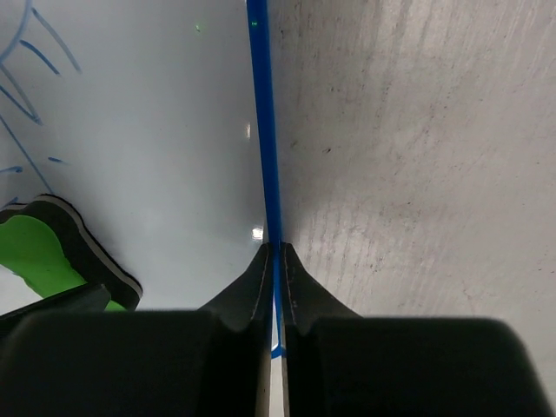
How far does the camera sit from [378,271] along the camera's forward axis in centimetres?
15.8

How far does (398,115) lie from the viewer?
0.373 ft

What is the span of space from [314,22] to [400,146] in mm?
51

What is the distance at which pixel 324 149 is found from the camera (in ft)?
0.41

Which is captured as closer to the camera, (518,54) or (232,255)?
(518,54)

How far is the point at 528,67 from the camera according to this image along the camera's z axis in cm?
10.1

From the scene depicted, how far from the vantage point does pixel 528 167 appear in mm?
120

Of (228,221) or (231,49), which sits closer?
(231,49)

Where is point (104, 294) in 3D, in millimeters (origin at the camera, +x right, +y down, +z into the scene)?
(-74, 34, 142)

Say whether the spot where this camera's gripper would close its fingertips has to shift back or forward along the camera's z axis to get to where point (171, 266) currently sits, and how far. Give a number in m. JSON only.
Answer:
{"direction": "forward", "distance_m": 0.019}

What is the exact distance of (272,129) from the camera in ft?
0.40

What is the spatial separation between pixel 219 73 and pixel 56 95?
6.2 cm

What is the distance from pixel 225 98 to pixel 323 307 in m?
0.08

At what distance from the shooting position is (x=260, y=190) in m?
0.14

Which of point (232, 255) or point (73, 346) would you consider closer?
point (73, 346)

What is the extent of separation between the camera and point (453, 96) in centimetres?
10.8

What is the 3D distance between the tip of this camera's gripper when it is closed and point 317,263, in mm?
22

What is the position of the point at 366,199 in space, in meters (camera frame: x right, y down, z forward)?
(0.035, -0.005, 0.135)

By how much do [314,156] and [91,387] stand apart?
107 millimetres

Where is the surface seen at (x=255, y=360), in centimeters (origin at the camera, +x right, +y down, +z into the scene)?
(-0.4, 2.7, 6.2)

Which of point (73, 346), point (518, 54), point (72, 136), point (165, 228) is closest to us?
point (73, 346)

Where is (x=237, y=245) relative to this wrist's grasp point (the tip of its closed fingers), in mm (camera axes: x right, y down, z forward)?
(-18, -3, 7)

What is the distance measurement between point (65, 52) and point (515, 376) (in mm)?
141

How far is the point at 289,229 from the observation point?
0.486 ft

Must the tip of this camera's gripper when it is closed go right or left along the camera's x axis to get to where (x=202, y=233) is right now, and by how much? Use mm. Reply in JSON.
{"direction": "left", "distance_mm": 33}

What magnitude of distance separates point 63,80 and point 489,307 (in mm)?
207

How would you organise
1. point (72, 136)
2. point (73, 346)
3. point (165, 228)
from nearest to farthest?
point (73, 346)
point (72, 136)
point (165, 228)
